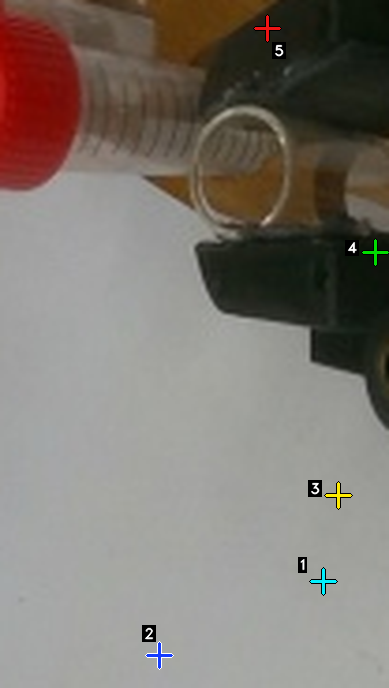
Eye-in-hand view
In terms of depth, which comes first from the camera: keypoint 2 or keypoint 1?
Should be keypoint 1.

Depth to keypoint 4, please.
Estimated at 7.3cm.

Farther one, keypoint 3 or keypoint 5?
Keypoint 3 is farther.

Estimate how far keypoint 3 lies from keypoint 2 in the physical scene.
The distance is about 9.2cm.

